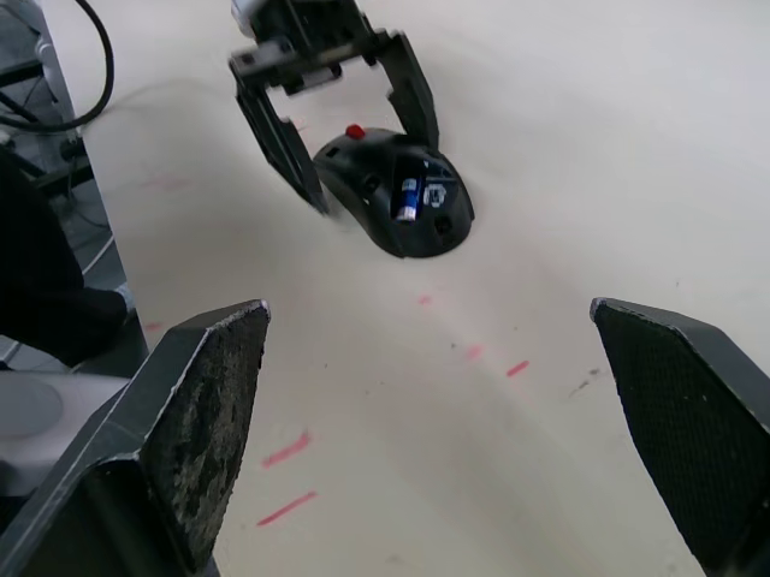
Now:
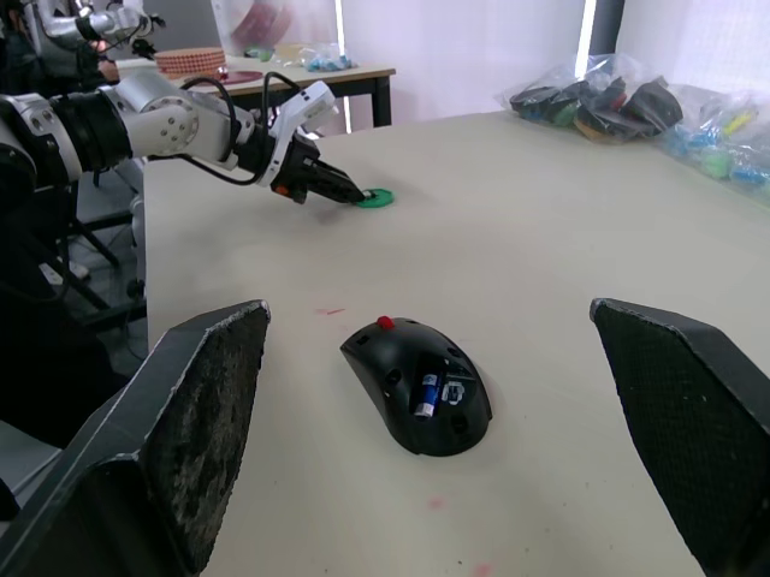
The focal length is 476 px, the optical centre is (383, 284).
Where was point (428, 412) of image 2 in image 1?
[411, 216]
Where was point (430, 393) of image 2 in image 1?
[410, 197]
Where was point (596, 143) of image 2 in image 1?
out of view
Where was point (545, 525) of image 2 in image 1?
[530, 308]
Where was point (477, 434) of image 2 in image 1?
[460, 234]
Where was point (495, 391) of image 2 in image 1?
[474, 194]
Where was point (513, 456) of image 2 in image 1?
[496, 251]
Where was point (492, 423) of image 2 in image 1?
[475, 223]
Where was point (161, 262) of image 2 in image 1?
[91, 95]
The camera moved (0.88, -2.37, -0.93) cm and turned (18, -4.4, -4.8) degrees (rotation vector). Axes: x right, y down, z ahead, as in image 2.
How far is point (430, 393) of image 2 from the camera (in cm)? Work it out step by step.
Match in image 1: (410, 197)
Lens distortion: small
With the camera's turn undone = (410, 197) rotated by (-18, 4.4, 4.8) degrees = (448, 352)
Shift in y = 352 − 393 = -41 px
Pixels from centre = 352 − 284 = 68 px
Depth = (focal length × move down − pixels from centre × move ahead) ÷ shift = (476 × (-2.37) − 68 × (-0.93)) ÷ (-41) = (-1128.12 − (-63.24)) ÷ (-41) = -1064.88 ÷ (-41) = 26.0 cm
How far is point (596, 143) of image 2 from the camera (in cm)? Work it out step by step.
Match in image 1: out of view, so can't triangulate
Depth by eye ≈ 70.0 cm
